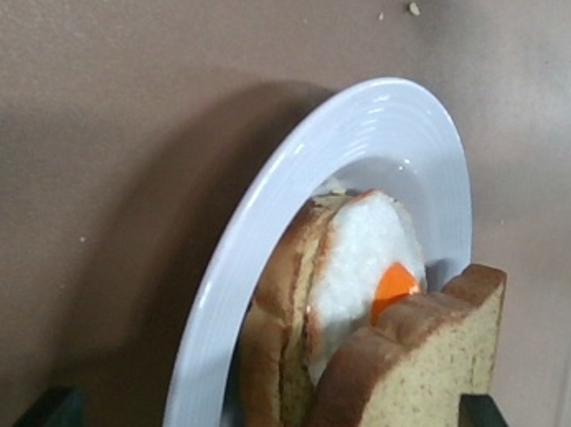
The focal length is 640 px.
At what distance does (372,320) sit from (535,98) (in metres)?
0.344

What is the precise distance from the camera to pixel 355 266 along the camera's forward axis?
0.243m

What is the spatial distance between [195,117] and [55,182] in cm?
5.4

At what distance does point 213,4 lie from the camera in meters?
0.205

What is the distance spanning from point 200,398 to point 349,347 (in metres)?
0.054

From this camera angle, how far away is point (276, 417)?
224mm

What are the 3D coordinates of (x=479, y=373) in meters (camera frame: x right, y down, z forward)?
(0.086, 0.071, 0.282)

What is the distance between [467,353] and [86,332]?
0.154 meters

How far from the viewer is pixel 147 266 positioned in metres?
0.206

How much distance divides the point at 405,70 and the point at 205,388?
19.8 centimetres

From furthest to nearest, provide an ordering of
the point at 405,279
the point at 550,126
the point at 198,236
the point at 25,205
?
the point at 550,126 → the point at 405,279 → the point at 198,236 → the point at 25,205

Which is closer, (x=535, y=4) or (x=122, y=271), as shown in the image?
(x=122, y=271)

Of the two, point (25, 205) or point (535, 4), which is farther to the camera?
point (535, 4)

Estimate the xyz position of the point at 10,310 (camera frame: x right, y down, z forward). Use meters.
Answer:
(-0.071, 0.025, 0.169)

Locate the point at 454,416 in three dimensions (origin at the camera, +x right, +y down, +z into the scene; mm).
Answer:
(70, 83, 264)

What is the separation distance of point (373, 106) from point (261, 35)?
4.8 cm

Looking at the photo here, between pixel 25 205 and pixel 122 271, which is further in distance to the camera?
pixel 122 271

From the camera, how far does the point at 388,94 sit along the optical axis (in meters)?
0.237

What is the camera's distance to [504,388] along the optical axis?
0.602 m

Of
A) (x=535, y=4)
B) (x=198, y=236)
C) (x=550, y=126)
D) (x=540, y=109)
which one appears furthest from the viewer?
(x=550, y=126)

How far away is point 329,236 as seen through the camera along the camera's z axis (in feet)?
0.779

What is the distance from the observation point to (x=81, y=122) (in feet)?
0.574

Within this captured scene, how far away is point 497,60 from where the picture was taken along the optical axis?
424mm
